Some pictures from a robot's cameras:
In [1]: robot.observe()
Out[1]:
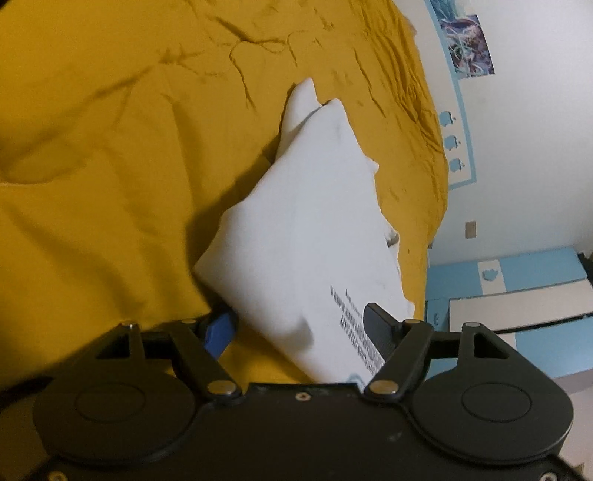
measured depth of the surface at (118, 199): 8.6 centimetres.
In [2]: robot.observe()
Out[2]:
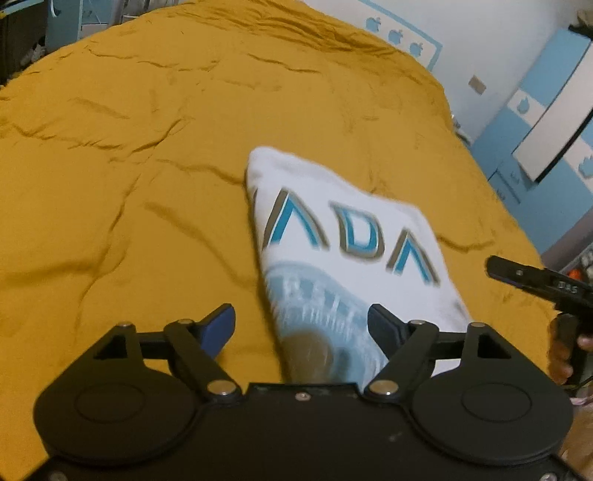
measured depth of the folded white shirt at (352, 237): 29.2 centimetres.
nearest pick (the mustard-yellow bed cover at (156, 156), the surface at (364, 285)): The surface at (364, 285).
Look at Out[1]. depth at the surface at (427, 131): 130.8 centimetres.
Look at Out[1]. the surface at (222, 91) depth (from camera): 14.4 centimetres.
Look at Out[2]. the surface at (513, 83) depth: 151.8 centimetres.
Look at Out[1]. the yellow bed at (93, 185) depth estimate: 7.6 centimetres.
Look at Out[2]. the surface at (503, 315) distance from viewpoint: 36.8 centimetres.
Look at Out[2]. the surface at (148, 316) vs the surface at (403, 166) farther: The surface at (403, 166).
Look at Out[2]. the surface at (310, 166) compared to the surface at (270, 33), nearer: The surface at (310, 166).
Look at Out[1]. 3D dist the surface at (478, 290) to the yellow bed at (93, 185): 243.2 centimetres.
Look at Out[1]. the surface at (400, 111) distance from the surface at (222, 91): 127.4 centimetres.
